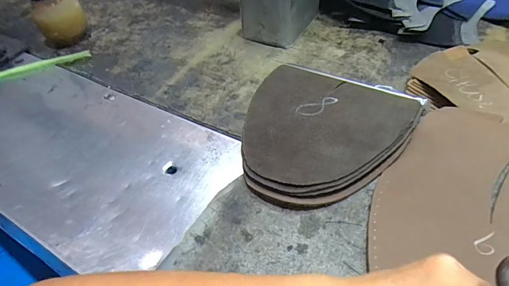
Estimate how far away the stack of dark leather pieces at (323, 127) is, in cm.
35.7
